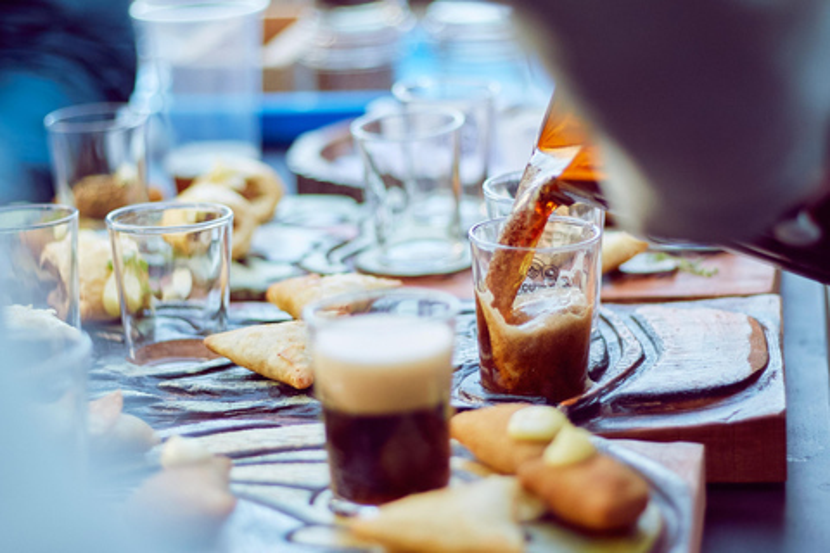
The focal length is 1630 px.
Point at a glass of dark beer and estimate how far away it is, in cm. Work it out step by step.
Pixel: (384, 391)
Edges: (383, 502), (384, 291)
Apparent size = sqrt((384 - 383)^2 + (502 - 291)^2) = 211 px
Actual size: about 8.5 cm
Distance from the camera = focal length * actual size / apparent size = 1630 * 8.5 / 211 = 65.7 cm
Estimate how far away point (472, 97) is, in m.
1.127
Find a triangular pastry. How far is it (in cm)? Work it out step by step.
Pixel: (268, 351)
Edges: (206, 337), (310, 363)
Apparent size = sqrt((310 - 206)^2 + (363 - 337)^2) = 107 px
Actual size: about 5.4 cm
Distance from the camera = focal length * actual size / apparent size = 1630 * 5.4 / 107 = 82.3 cm
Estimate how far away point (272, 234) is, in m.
1.105
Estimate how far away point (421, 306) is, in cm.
69.7
